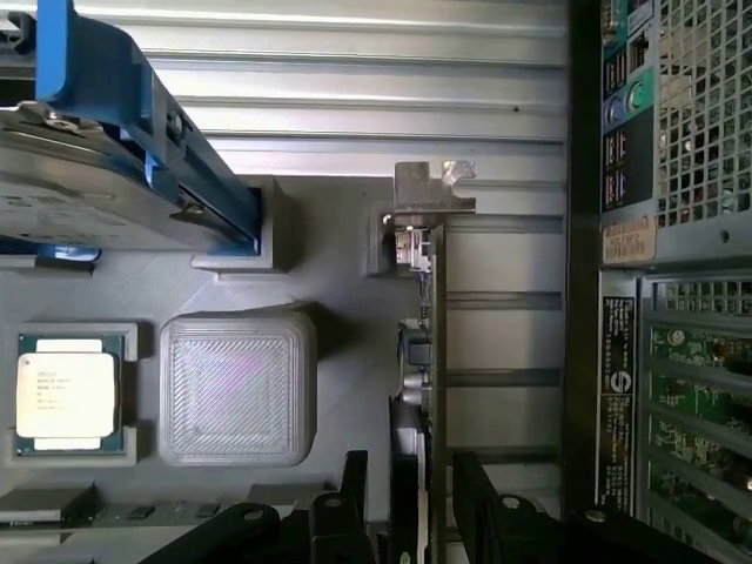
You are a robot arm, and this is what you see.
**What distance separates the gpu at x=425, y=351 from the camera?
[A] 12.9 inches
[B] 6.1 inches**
[B] 6.1 inches

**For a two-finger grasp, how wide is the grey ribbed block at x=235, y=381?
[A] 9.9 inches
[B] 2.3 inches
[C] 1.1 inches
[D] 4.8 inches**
[C] 1.1 inches

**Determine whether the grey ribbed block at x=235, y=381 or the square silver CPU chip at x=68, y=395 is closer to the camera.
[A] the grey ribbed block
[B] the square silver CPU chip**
[A] the grey ribbed block

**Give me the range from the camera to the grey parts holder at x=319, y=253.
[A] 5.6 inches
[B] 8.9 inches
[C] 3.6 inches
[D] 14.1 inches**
[B] 8.9 inches

